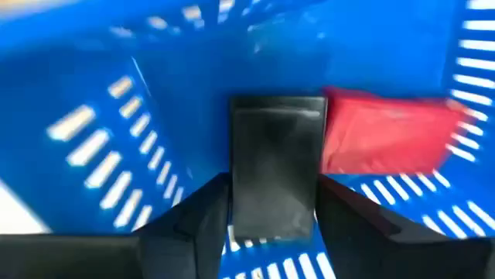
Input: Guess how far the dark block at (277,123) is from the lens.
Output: That's 9.3 cm.
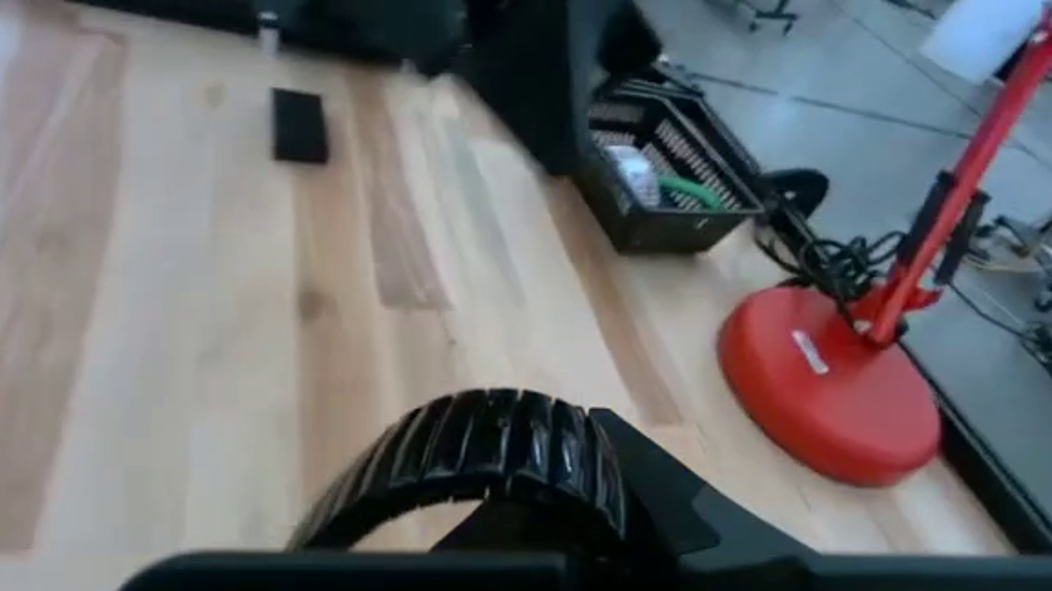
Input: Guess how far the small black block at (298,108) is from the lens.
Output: That's 39.3 cm.
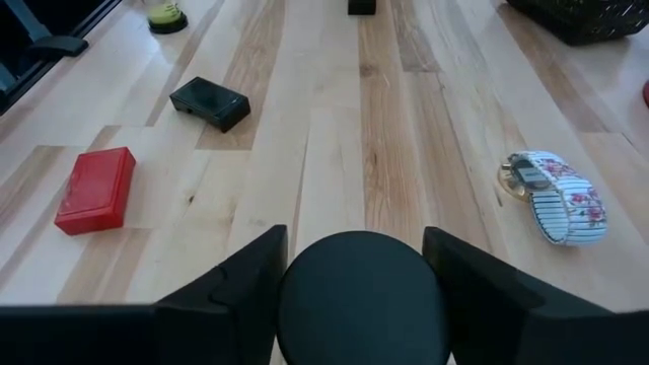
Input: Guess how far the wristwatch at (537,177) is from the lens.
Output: That's 21.9 cm.
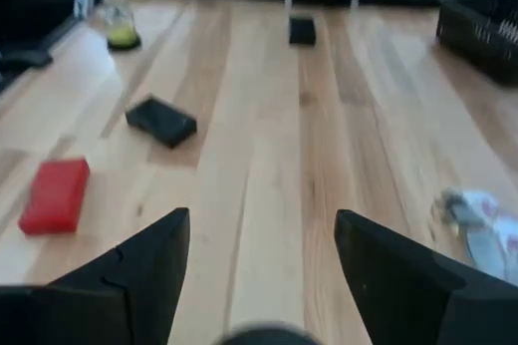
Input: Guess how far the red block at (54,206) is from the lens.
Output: That's 22.6 cm.
